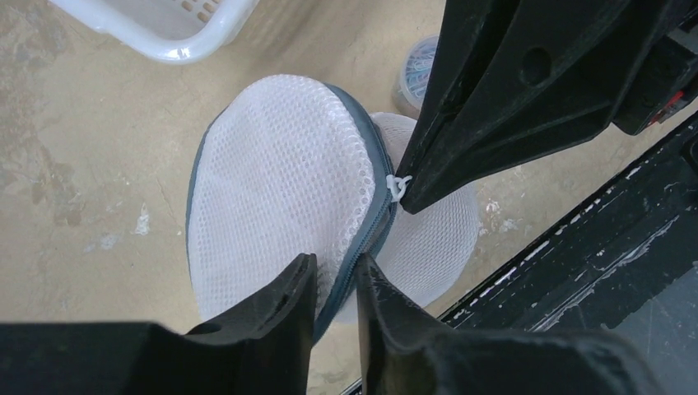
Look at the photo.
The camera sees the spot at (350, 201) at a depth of 143 mm.
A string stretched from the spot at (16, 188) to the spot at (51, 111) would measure 77 mm.
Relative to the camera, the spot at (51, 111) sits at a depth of 313 mm.
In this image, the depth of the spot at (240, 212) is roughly 189 mm.
